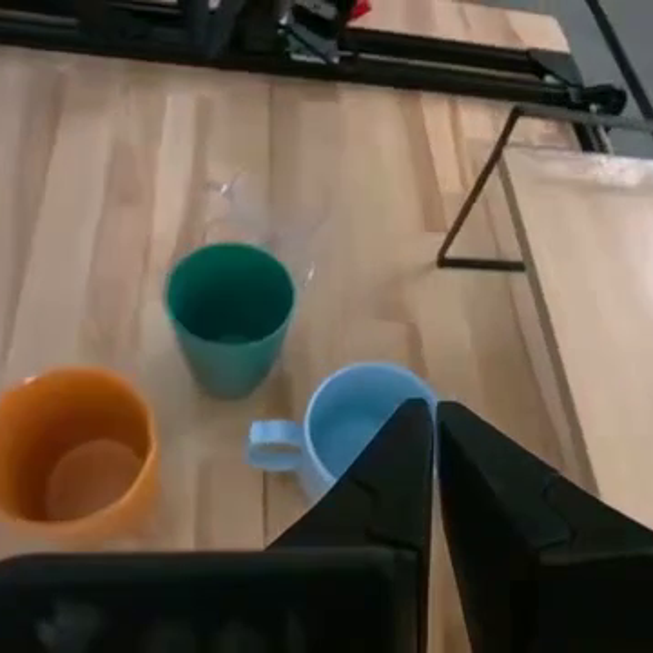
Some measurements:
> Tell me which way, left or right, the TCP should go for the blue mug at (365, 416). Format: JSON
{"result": "left"}
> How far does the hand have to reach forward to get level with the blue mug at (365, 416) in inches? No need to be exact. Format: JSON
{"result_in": 10}
